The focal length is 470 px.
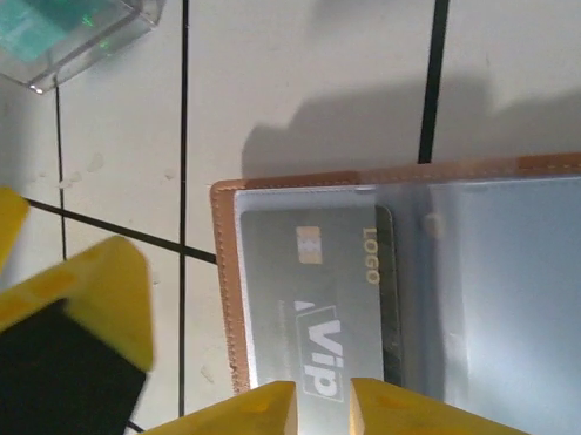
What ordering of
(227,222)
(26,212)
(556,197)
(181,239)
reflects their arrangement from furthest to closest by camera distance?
(26,212)
(181,239)
(227,222)
(556,197)

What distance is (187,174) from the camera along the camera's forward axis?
18.6cm

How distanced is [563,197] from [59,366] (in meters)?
0.123

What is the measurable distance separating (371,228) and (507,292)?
0.124 feet

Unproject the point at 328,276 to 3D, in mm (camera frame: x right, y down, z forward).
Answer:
(11, 17, 136)

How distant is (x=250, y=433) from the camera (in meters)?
0.069

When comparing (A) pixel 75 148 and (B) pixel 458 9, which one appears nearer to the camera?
(B) pixel 458 9

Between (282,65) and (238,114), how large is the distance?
0.080ft

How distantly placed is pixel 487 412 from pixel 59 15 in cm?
21.3

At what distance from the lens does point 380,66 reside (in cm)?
12.8

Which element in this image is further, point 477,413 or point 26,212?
point 26,212

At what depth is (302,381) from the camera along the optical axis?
0.479 ft

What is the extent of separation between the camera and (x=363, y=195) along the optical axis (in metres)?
0.125

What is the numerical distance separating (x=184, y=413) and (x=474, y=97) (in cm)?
17.5

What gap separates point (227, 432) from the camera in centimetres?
7.0

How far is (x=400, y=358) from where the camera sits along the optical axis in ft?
0.416

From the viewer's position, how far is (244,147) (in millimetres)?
164

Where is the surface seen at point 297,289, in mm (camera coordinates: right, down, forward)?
(2, 22, 143)

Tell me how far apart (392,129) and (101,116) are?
149mm

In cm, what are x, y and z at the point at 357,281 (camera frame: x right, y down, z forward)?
(1.9, 1.8, 13.0)

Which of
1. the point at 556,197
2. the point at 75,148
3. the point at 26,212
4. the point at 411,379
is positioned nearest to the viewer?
the point at 556,197

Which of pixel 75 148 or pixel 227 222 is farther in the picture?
pixel 75 148

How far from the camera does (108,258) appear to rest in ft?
0.444
